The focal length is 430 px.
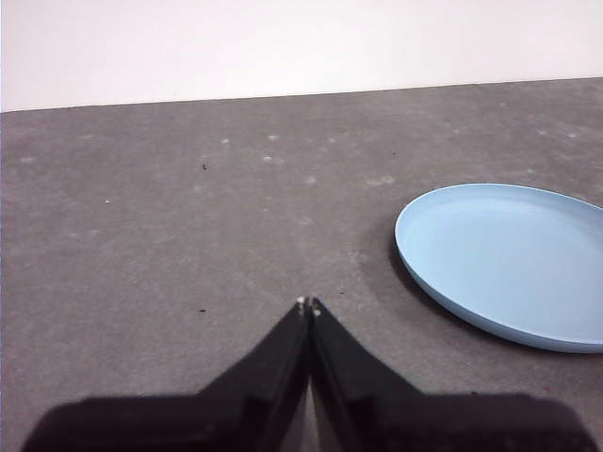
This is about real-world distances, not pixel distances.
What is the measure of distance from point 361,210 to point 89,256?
247 millimetres

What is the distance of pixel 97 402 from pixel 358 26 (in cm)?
77.4

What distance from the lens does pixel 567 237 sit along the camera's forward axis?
372 millimetres

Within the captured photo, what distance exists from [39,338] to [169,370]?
3.71 inches

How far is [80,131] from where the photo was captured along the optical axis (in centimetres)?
60.2

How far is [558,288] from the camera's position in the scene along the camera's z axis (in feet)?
1.043

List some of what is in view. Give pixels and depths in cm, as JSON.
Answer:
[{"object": "plate", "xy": [509, 259], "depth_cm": 34.9}]

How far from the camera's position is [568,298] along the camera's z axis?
0.309 metres

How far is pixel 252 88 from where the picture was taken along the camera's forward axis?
2.447ft

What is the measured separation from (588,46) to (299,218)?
30.75 inches

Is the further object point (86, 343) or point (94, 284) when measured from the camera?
point (94, 284)

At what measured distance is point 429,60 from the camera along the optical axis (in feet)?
2.576

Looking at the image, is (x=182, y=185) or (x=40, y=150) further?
(x=40, y=150)

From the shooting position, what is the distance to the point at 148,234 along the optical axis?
384mm

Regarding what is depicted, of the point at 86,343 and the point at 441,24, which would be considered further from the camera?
the point at 441,24

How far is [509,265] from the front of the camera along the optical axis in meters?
0.343

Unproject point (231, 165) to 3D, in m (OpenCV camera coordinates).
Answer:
(-0.093, -0.074, 0.513)

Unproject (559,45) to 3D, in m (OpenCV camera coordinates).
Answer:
(0.479, -0.348, 0.822)
